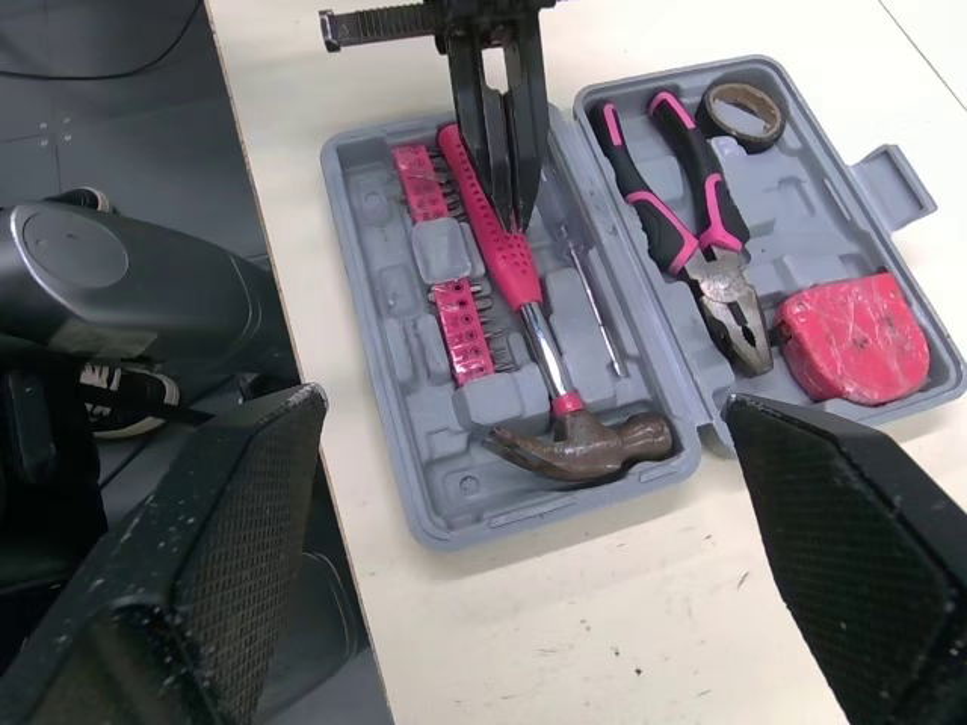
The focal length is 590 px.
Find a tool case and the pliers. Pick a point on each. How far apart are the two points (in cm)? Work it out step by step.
Tool case: pixel (821, 215), depth ~ 29.0 cm
Pliers: pixel (706, 257), depth ~ 27.3 cm
Offset in the image plane ~ 6.9 cm
Depth offset = 29.0 - 27.3 = 1.7 cm
Straight-line distance = sqrt(offset in the image plane**2 + depth offset**2) = sqrt(6.9**2 + 1.7**2) = 7.1 cm
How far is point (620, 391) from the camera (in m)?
0.247
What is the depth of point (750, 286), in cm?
26.1
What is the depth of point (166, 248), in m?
0.384
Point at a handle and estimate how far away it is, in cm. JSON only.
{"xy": [722, 227], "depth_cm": 26.6}
